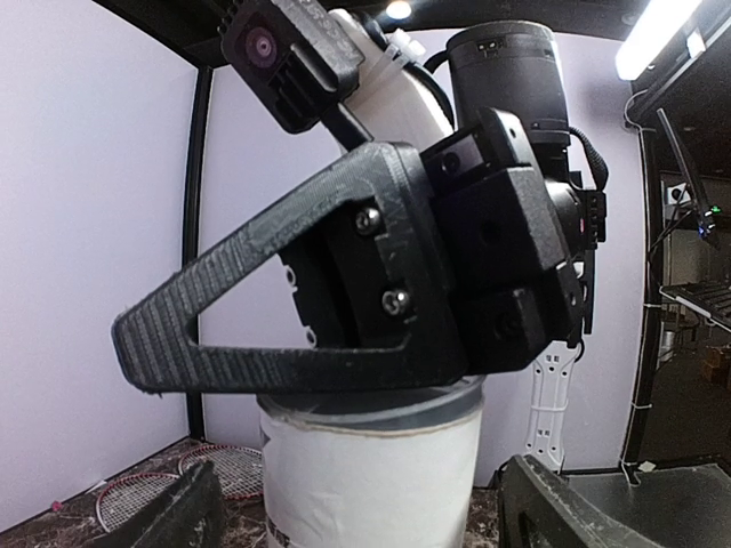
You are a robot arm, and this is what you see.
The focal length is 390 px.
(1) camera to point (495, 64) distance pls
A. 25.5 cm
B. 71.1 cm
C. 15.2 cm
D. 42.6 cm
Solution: C
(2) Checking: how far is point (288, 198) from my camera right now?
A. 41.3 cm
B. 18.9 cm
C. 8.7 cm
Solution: C
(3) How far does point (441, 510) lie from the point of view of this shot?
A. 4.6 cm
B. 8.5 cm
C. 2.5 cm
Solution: B
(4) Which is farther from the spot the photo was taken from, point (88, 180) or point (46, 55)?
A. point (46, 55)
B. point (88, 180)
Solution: B
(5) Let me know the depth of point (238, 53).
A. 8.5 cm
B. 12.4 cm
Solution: B
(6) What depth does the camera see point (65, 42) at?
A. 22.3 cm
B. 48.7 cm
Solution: B
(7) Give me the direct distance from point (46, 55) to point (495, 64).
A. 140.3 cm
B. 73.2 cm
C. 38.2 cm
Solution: B
